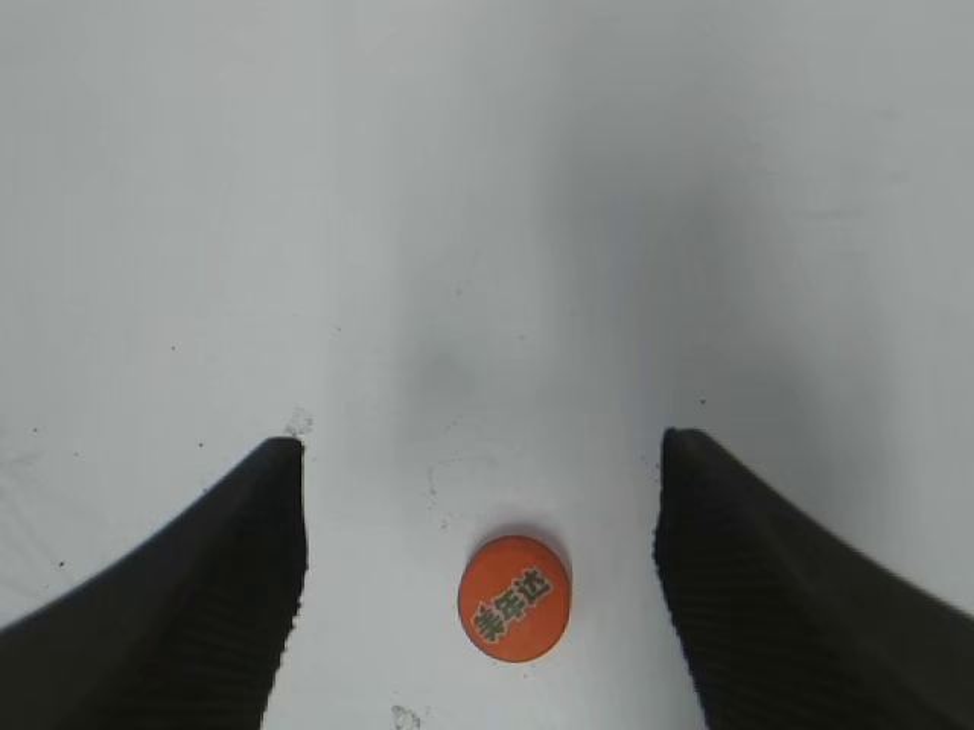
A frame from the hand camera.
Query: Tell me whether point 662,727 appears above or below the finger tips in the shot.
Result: below
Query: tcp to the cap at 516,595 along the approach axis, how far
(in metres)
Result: around 0.033 metres
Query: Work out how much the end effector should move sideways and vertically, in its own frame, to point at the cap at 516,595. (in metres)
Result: right 0.008 metres, then down 0.053 metres
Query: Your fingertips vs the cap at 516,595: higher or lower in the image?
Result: higher
